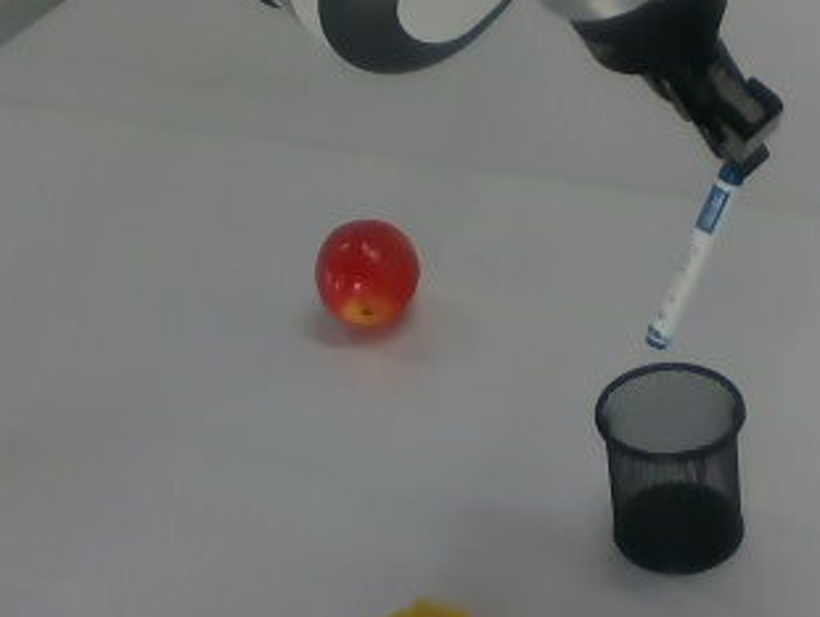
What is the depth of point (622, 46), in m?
0.763
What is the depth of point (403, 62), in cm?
66.6
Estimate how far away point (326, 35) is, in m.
0.653
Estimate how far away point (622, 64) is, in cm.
77.7
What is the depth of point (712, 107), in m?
0.829
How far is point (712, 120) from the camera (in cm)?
83.2
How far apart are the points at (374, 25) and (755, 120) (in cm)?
22.9
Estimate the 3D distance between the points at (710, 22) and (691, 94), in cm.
5.3
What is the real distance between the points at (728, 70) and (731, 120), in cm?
2.5
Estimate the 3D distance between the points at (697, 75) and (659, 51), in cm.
2.8
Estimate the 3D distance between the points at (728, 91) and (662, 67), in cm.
3.8
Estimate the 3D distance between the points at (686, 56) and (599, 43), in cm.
4.3
